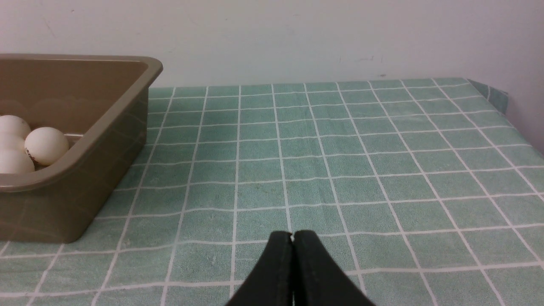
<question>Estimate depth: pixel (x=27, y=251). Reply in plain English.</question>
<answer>The image puts pixel (x=27, y=251) at a depth of 31.9 cm.</answer>
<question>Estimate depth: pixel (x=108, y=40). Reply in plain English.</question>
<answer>The image puts pixel (x=108, y=40) at a depth of 53.3 cm.</answer>
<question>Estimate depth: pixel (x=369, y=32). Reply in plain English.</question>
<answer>The image puts pixel (x=369, y=32) at a depth of 54.7 cm.</answer>
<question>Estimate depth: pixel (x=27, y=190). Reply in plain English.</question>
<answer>The image puts pixel (x=27, y=190) at a depth of 25.2 cm.</answer>
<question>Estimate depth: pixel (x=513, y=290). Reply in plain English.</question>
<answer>The image puts pixel (x=513, y=290) at a depth of 28.1 cm.</answer>
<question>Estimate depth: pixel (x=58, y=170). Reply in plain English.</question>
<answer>The image puts pixel (x=58, y=170) at a depth of 26.0 cm.</answer>
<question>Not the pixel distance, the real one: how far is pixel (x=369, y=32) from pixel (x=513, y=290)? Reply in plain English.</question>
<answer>The straight-line distance between pixel (x=369, y=32) and pixel (x=513, y=290) is 38.5 cm.</answer>
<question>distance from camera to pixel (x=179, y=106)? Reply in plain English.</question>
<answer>Along the camera's viewing axis, pixel (x=179, y=106) is 52.8 cm out.</answer>
